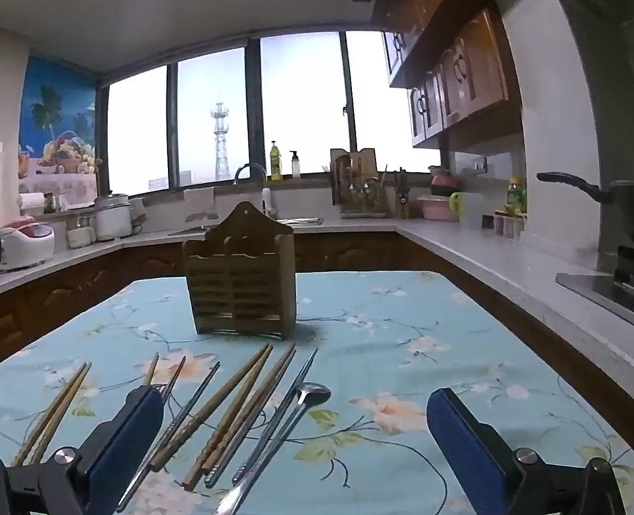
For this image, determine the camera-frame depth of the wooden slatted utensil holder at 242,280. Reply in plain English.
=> Around 0.411 m.
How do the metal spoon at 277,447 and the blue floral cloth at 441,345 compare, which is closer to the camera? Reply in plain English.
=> Pretty sure it's the metal spoon.
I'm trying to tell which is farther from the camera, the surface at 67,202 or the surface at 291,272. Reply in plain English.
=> It would be the surface at 67,202.
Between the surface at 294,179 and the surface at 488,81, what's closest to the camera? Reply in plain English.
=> Looks like the surface at 488,81.
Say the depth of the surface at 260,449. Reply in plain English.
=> The camera is 0.209 m from the surface at 260,449.
